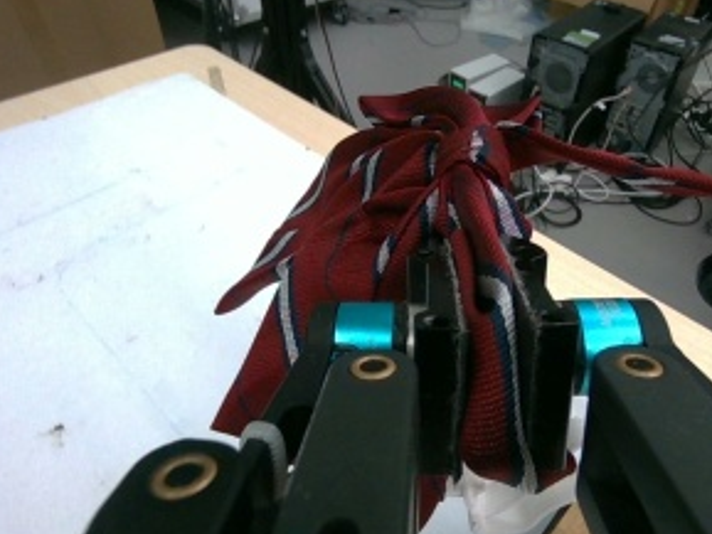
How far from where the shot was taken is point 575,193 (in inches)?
56.37

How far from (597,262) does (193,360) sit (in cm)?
115.7

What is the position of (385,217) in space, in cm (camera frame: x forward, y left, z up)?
(13.3, -0.8, 1.2)

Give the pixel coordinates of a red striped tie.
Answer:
[412,215]

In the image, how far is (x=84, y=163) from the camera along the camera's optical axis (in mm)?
441

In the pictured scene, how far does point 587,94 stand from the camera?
4.471 feet

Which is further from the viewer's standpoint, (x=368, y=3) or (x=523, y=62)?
(x=368, y=3)

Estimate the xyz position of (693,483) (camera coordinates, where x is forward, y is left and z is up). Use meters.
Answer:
(0.047, -0.032, -0.021)

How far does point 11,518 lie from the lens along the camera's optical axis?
0.252 metres

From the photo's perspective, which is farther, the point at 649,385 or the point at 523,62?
the point at 523,62

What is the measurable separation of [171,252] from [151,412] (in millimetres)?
119

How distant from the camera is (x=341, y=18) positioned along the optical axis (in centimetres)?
229.6

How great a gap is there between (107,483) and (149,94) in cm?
37.4

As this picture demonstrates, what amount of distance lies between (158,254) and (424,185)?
0.274 metres

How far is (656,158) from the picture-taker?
1.490 m

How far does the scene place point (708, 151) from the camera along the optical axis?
1544 millimetres

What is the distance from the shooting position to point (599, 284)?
1.170ft

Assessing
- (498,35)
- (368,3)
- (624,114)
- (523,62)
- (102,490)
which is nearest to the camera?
(102,490)
